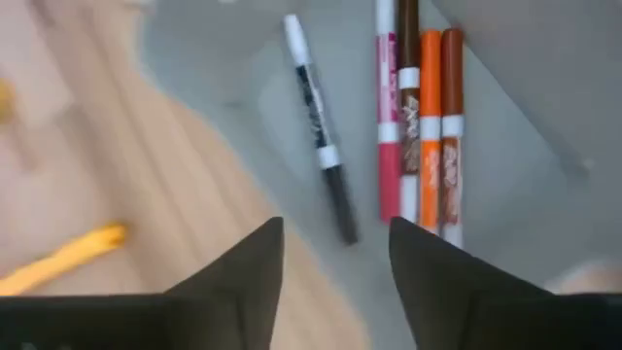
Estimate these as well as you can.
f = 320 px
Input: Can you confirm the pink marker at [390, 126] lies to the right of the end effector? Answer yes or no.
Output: Yes.
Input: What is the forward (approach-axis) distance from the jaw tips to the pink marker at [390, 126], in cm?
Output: Something like 7.4 centimeters.
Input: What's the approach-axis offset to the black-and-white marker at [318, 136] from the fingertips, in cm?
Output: The black-and-white marker at [318, 136]: 8.3 centimeters.
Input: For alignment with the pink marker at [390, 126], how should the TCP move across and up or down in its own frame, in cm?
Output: To center the pink marker at [390, 126] on the tool axis, the gripper moves 3.4 centimeters to the right and 2.1 centimeters up.
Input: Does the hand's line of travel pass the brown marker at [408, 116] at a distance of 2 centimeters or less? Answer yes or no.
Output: No.
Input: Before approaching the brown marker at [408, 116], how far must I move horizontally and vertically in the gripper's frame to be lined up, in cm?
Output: The gripper should go 4.3 centimeters to the right and 2.7 centimeters up.
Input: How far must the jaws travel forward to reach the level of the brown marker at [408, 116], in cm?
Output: It's 7.5 centimeters.
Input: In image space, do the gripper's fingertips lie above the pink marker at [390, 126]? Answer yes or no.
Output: No.
